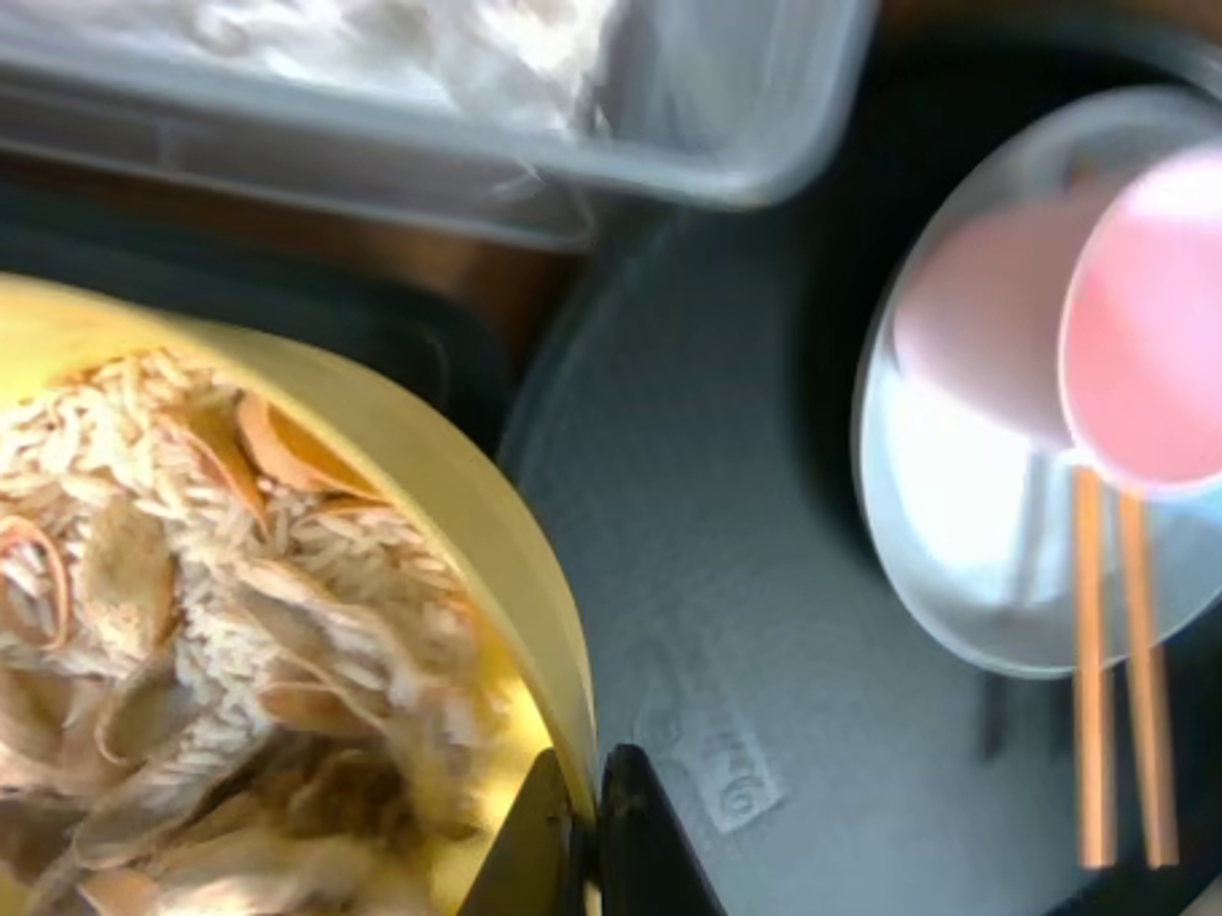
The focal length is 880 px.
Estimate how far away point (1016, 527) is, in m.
0.305
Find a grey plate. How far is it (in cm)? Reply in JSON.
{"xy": [965, 495], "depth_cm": 29.6}
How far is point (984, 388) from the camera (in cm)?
22.3
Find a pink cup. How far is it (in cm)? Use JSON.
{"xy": [1115, 310], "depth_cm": 20.2}
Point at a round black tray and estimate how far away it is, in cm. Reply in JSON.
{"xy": [863, 764], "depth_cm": 31.4}
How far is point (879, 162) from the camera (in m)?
0.263
